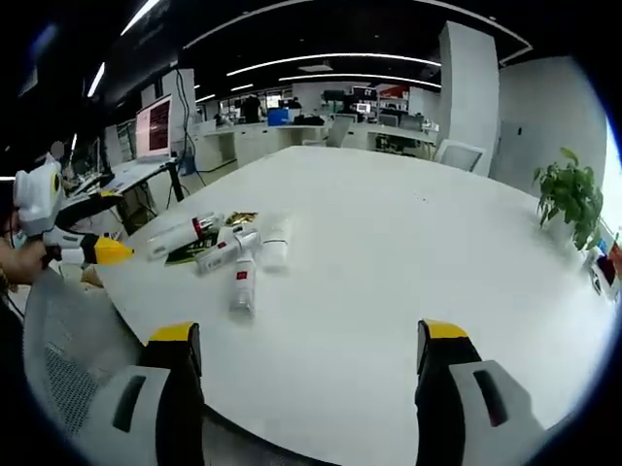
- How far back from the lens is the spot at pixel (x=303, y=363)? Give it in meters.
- Around 0.194 m
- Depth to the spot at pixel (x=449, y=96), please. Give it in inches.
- Around 67.6 in
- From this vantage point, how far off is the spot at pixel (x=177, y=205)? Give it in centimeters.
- Around 56.1 cm
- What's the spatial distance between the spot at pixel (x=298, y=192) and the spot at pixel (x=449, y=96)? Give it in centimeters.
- Around 273.0 cm
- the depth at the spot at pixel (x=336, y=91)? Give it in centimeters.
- Around 458.9 cm
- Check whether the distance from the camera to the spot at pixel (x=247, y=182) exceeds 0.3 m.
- Yes
